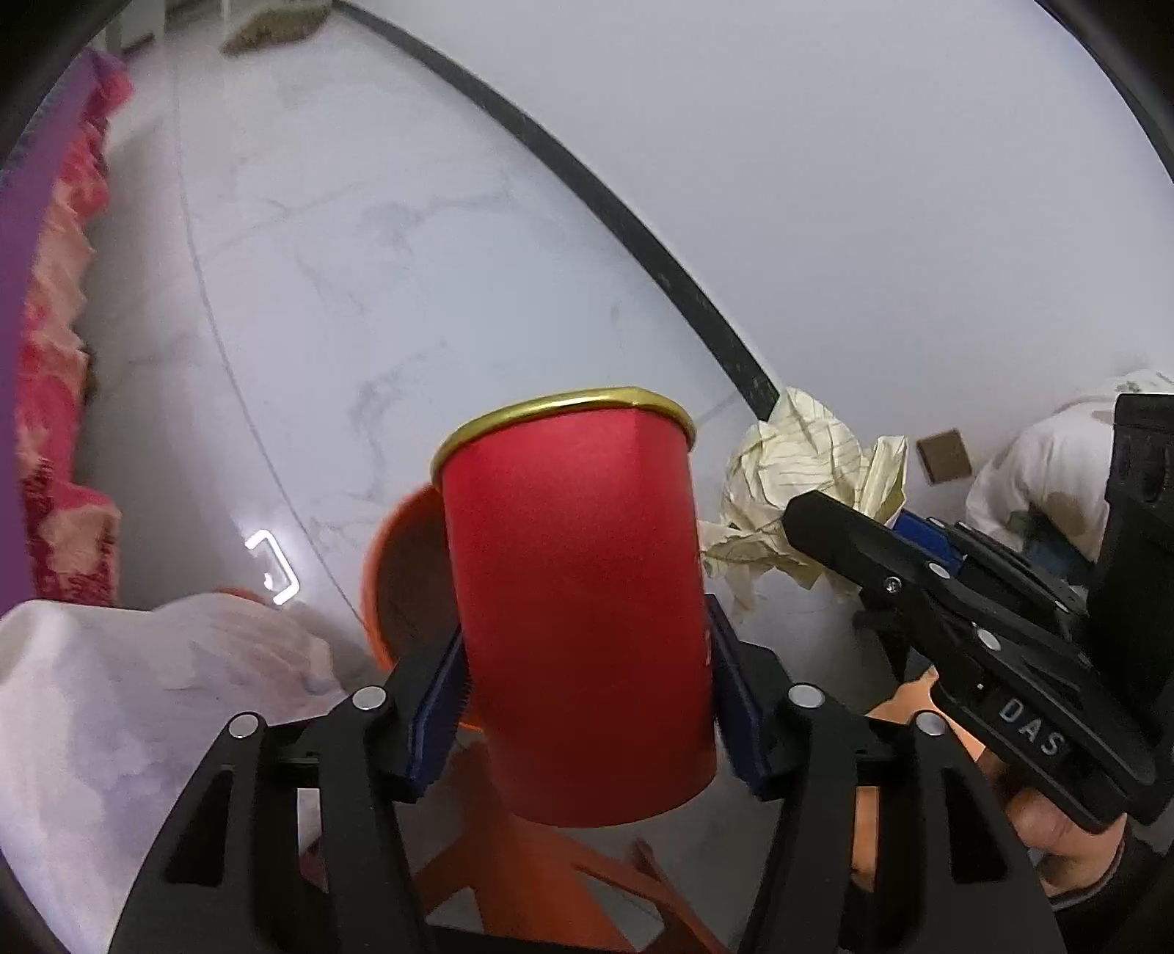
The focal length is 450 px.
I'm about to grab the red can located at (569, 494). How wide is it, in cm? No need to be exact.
Best guess: 5 cm.
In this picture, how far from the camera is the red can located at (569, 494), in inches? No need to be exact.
That's 3 in.
